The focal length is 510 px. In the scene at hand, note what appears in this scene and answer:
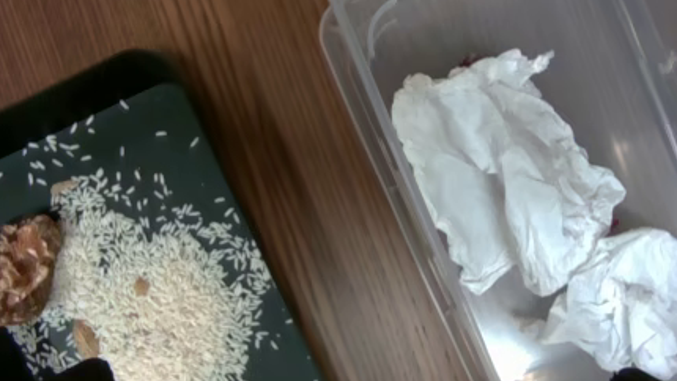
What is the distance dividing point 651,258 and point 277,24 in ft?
0.871

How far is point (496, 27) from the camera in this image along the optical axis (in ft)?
1.049

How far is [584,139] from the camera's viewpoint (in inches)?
12.54

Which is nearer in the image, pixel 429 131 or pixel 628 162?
pixel 429 131

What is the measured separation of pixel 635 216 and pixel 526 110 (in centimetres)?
11.4

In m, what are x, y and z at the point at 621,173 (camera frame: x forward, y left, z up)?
(0.318, -0.181, 0.011)

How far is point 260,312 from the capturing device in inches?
12.67

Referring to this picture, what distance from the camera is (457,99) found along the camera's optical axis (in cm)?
24.7

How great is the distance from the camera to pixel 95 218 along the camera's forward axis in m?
0.326

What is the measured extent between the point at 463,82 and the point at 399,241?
116 mm

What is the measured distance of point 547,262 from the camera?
0.880ft

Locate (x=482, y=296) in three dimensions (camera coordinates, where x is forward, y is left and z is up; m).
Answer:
(0.316, -0.091, -0.067)

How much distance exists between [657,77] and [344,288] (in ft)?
0.786

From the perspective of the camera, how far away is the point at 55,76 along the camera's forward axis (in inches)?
13.05

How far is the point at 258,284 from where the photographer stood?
1.056 ft

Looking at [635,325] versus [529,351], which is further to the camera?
[529,351]

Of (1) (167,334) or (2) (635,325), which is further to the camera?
(1) (167,334)

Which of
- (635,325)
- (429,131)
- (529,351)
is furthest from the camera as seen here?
(529,351)

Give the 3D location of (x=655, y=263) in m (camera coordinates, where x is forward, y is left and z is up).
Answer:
(0.288, -0.186, -0.043)

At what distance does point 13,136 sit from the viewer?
0.313m

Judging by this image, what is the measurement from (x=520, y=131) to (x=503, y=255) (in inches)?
3.04

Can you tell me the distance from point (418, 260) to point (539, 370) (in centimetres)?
10.6

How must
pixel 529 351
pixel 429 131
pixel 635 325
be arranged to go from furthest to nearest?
1. pixel 529 351
2. pixel 635 325
3. pixel 429 131
